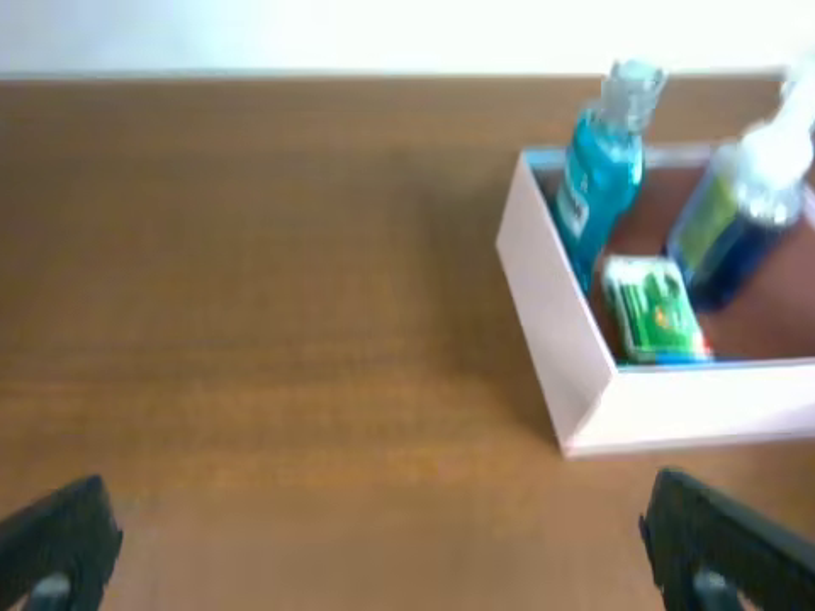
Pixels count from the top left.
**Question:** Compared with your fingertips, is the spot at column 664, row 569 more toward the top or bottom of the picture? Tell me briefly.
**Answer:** The spot at column 664, row 569 is nearer the bottom of the picture than the fingertips.

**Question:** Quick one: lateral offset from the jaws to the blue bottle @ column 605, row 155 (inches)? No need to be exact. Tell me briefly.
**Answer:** Probably 5 in right.

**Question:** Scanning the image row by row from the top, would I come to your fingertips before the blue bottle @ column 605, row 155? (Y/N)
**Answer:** N.

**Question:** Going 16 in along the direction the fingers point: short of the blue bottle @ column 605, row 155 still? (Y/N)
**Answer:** N

